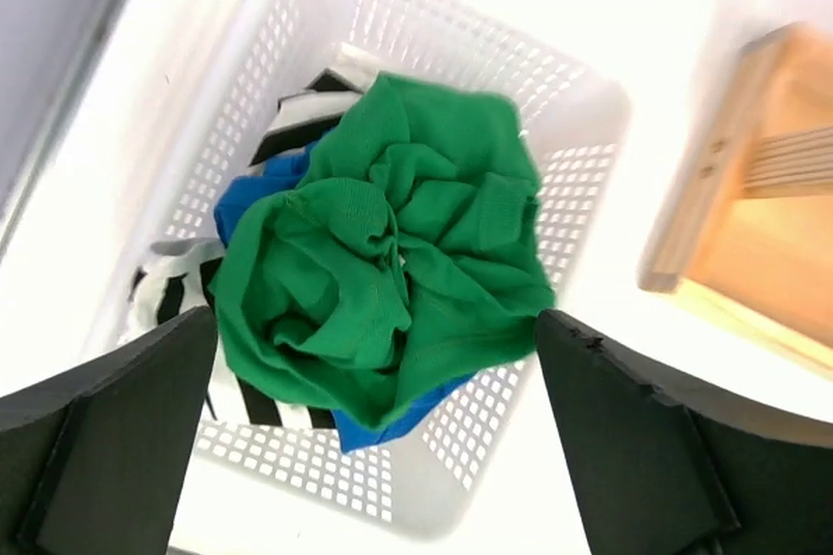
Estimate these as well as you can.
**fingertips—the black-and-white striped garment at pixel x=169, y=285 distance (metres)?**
0.203 metres.

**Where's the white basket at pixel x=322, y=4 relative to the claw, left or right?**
Left.

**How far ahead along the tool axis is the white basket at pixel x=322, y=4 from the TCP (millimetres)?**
305 millimetres.

